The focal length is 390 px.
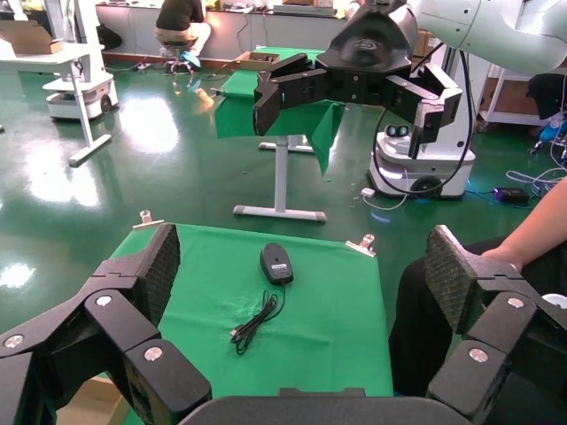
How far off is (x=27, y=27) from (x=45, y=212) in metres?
1.295

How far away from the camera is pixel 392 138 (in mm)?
2551

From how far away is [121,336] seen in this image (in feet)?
0.299

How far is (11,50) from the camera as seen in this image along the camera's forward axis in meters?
2.772

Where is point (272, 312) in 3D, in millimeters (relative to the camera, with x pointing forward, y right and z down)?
(733, -22, 190)

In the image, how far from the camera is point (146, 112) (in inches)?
160.79

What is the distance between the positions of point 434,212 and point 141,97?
355.9 cm

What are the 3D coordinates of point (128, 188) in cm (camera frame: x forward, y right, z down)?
(276.8, -111.7, -17.6)

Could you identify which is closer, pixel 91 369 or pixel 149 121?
pixel 91 369

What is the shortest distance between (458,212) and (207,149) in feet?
6.804

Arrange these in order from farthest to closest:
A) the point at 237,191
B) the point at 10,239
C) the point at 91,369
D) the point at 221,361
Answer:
1. the point at 237,191
2. the point at 10,239
3. the point at 221,361
4. the point at 91,369

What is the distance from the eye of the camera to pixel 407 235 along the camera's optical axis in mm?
2290

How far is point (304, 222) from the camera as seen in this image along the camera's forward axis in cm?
234.6

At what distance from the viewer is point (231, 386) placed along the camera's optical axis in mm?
603

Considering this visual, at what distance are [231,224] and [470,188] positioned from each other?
1.770 metres

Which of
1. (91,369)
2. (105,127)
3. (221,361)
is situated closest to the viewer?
(91,369)

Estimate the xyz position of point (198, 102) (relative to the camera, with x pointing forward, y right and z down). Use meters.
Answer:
(4.438, -0.986, -1.270)

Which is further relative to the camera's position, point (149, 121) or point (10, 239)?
point (149, 121)

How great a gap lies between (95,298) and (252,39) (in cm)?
586.3

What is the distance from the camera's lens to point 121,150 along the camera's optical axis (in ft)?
10.781

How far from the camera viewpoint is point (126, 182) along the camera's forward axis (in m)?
2.830

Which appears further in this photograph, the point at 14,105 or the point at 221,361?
the point at 14,105

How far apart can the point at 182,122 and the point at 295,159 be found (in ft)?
4.705
